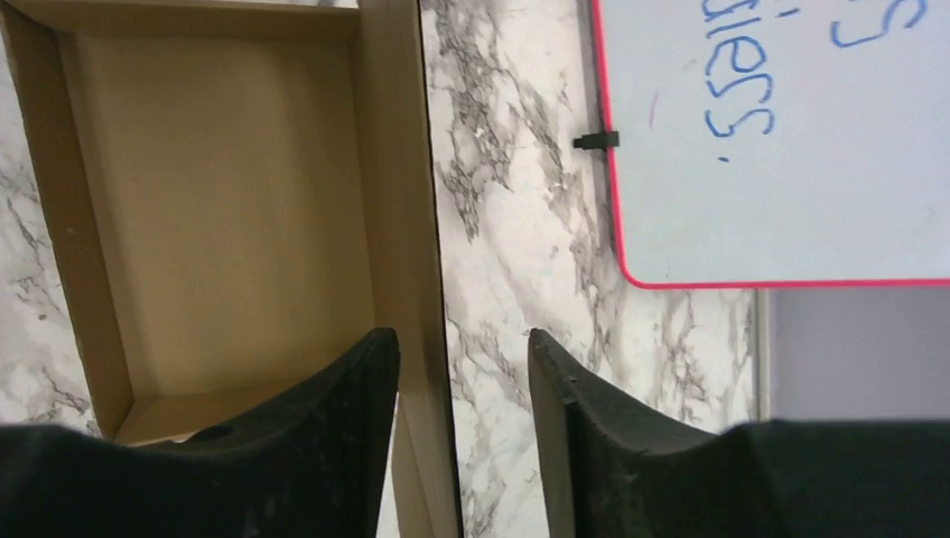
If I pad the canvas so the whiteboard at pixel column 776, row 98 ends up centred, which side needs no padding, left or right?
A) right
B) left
B
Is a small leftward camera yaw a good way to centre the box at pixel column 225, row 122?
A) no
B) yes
B
